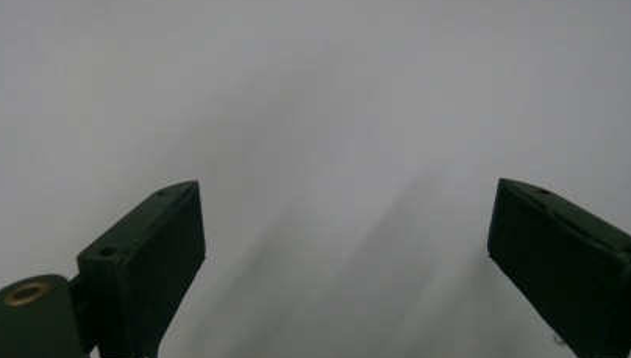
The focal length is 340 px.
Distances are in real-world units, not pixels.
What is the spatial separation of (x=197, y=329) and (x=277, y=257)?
0.037 metres

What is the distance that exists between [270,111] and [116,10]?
12.4 cm

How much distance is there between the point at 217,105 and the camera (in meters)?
0.160

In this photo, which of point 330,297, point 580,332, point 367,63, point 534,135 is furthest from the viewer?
point 367,63

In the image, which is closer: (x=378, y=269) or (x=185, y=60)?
(x=378, y=269)

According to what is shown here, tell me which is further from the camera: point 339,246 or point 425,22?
point 425,22

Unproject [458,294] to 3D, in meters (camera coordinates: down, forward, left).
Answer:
(0.040, 0.117, -0.049)

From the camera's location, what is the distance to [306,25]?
0.580 feet

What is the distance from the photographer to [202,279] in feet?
0.413

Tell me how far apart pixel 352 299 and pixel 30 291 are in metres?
0.090

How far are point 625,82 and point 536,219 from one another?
11.8 cm

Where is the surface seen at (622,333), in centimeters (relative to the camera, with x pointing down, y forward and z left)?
(2.9, 6.4, -5.8)

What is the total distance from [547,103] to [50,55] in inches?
9.91

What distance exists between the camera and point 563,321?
0.245 feet

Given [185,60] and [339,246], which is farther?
[185,60]

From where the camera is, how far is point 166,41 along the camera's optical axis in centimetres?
18.0

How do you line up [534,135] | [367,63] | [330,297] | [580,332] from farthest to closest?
1. [367,63]
2. [534,135]
3. [330,297]
4. [580,332]

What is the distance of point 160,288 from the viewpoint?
0.243 ft

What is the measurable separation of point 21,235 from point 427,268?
164 millimetres

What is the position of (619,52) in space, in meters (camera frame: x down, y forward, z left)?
(-0.057, 0.154, -0.137)

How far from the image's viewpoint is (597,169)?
0.132 meters

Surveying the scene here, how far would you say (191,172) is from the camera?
0.478 ft

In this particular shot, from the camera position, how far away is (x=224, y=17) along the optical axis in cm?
18.4
